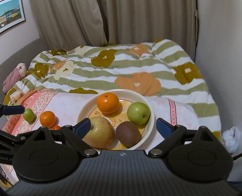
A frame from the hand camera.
Question: Of the cream plate at pixel (145, 99) and the kiwi at pixel (127, 134), which one is farther from the camera?
Answer: cream plate

Question: Distance of the yellow apple at pixel (100, 132) from the lens? [centimetres]
Answer: 21.3

Question: Quick one: depth of the green apple at pixel (138, 113)? [centimetres]
Answer: 25.1

Question: I'm curious how wide the kiwi at pixel (127, 134) is. [centimetres]
Answer: 4.9

